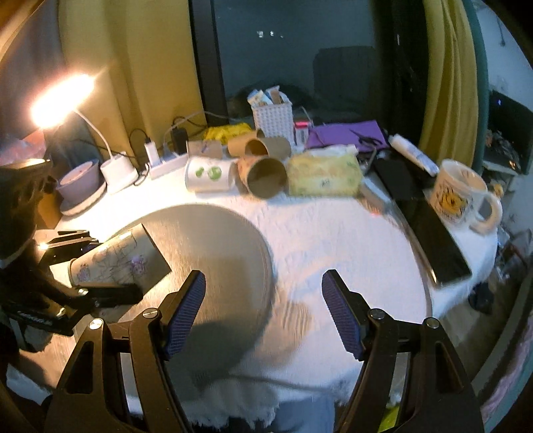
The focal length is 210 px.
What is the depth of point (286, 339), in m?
0.165
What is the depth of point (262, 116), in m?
0.455
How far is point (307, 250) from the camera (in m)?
0.245
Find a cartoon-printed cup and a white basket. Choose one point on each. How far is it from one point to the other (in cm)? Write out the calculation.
Cartoon-printed cup: at (206, 175), depth ≈ 33.9 cm
White basket: at (274, 121), depth ≈ 46.4 cm
Gap in the image plane ≈ 20.7 cm
Depth gap = 46.4 − 33.9 = 12.5 cm
Distance = √(gap in the image plane² + depth gap²) = √(20.7² + 12.5²) = 24.2 cm
